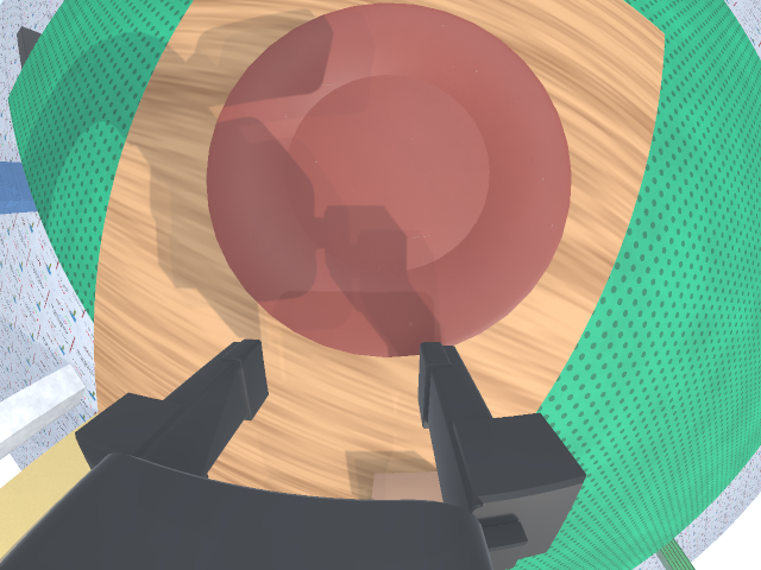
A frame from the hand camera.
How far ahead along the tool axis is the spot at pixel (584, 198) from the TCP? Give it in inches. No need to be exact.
1 in
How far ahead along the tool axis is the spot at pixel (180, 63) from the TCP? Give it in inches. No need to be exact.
1 in
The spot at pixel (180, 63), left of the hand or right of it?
left
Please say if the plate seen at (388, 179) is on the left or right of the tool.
right
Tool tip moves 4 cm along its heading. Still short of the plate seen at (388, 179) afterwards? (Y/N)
N
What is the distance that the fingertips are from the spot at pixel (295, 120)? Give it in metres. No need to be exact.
0.11 m
